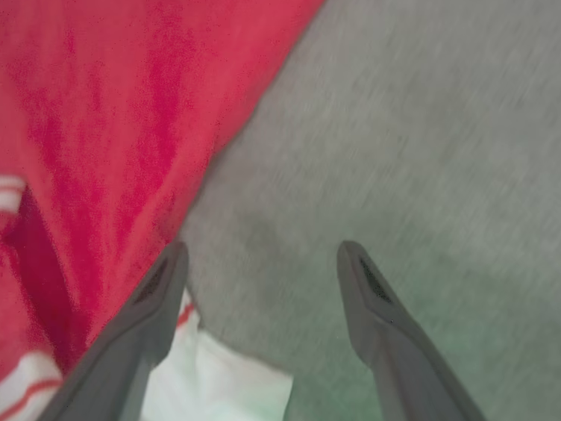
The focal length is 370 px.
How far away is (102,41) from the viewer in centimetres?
17.5

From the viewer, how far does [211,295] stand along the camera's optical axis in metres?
0.157

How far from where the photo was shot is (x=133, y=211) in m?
0.160

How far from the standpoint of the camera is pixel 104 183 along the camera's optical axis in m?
0.164

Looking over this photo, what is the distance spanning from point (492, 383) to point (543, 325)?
0.094ft

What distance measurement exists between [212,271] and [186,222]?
0.024m

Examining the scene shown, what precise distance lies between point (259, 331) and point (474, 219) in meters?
0.097

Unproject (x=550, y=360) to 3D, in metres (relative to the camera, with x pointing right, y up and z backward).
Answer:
(0.099, -0.055, -0.143)

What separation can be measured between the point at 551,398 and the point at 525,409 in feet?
0.033

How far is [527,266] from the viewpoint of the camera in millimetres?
147

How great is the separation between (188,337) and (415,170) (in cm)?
11.7

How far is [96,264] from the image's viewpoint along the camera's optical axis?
0.527 ft

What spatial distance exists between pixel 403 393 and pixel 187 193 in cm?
11.7

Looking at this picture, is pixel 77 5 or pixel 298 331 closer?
pixel 298 331

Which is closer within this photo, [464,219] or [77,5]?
[464,219]

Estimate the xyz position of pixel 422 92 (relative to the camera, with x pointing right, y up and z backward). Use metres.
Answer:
(0.062, 0.052, -0.162)

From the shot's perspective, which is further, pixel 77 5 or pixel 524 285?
pixel 77 5

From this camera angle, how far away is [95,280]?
0.160 metres

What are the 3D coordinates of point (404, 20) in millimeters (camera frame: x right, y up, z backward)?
(58, 89, -171)

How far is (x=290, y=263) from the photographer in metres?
0.155

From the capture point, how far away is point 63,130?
17.0 centimetres
